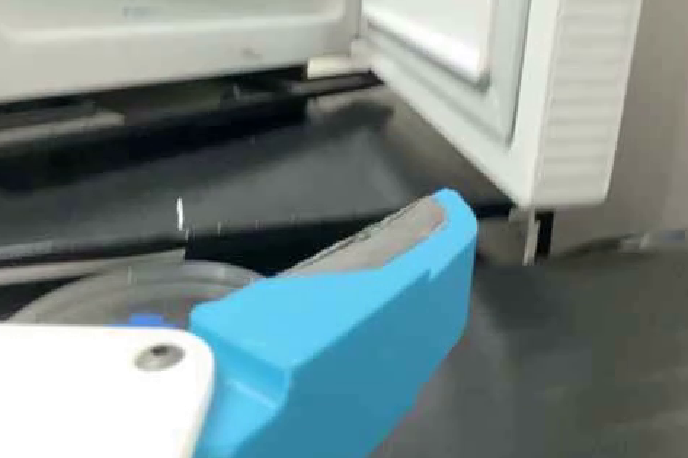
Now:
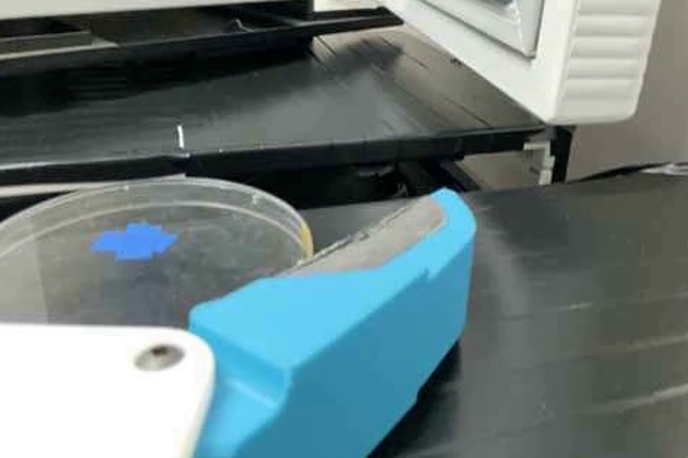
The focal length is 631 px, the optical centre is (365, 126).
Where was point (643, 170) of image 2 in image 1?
[621, 246]
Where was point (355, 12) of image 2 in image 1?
[348, 75]
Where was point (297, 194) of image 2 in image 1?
hidden
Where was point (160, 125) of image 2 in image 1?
[161, 201]
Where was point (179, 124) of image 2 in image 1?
[179, 199]
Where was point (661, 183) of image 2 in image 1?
[637, 262]
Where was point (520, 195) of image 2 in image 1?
[506, 273]
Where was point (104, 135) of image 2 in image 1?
[107, 213]
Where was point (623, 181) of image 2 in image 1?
[603, 258]
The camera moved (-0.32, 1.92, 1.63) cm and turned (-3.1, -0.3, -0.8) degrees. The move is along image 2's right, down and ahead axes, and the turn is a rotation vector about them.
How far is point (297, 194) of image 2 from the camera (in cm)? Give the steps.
Same point in image 1: hidden, so can't triangulate
Estimated depth: about 30.5 cm
